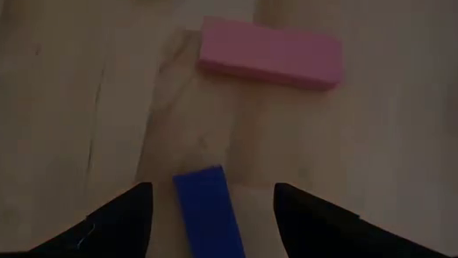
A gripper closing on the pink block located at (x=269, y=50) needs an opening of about 2.7 cm.
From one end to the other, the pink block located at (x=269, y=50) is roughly 7.5 cm.
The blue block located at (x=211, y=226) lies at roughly 13.5 cm from the camera.
